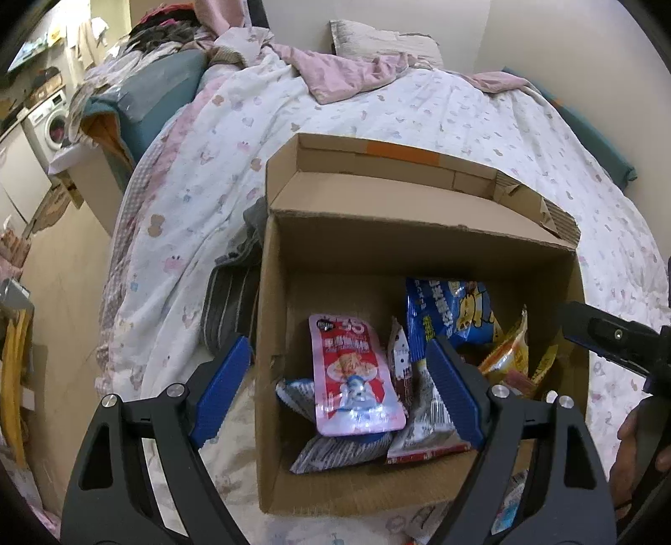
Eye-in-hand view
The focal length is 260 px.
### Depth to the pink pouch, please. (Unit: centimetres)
The depth is 17.3 cm.

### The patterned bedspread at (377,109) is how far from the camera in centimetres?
Around 51.4 cm.

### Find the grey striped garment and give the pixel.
(230,293)

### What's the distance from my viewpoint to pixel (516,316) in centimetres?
It's 25.2 cm away.

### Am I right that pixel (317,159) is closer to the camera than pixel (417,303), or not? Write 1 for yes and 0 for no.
0

